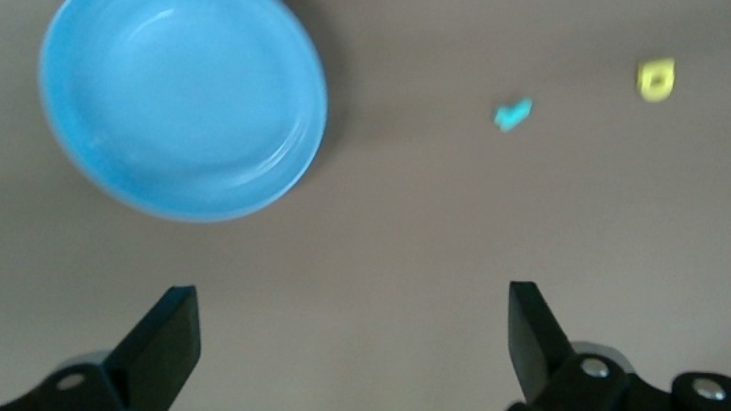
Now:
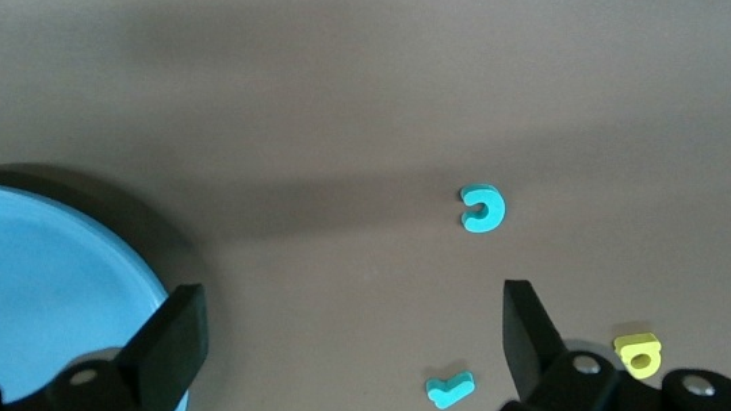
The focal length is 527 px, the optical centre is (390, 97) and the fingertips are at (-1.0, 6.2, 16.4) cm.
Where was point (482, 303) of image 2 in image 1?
[532, 41]
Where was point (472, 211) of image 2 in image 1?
out of view
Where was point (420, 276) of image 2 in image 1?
[483, 22]
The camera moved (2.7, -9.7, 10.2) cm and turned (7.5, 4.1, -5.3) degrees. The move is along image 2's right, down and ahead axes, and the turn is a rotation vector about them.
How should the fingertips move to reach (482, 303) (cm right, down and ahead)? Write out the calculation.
Match in image 1: (532, 41)
Lens distortion: small
Corrected for the turn = (532, 41) rotated by (-7.5, -4.1, 5.3) degrees = (493, 122)
Disparity in y = 122 - 303 = -181 px
Pixels from centre = 122 - 97 = 25 px
Depth = (focal length × move down - pixels from centre × move ahead) / disparity = (527 × (-9.7) - 25 × 10.2) / (-181) = (-5111.9 - 255) / (-181) = -5366.9 / (-181) = 29.7 cm
Right of the camera = (x - centre x) × depth / focal length = (482 - 390) × 29.7 / 527 = 5.2 cm
Down from the camera = (y - centre y) × depth / focal length = (303 - 97) × 29.7 / 527 = 11.6 cm
From the fingertips = (right, down, depth) - fingertips = (5.2, 11.6, 29.7) - (-1.0, 6.2, 16.4) = (6.2, 5.4, 13.3) cm
If I closed now, would that point be between the fingertips? no
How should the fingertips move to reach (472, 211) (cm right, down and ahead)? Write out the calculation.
Match in image 1: out of view, so can't triangulate
Depth ≈ 27.8 cm
Right of the camera = (x - centre x) × depth / focal length = (472 - 390) × 27.8 / 527 = 4.3 cm
Down from the camera = (y - centre y) × depth / focal length = (211 - 97) × 27.8 / 527 = 6.0 cm
From the fingertips = (right, down, depth) - fingertips = (4.3, 6.0, 27.8) - (-1.0, 6.2, 16.4) = (5.3, -0.2, 11.4) cm
If I closed now, would that point be between the fingertips? no
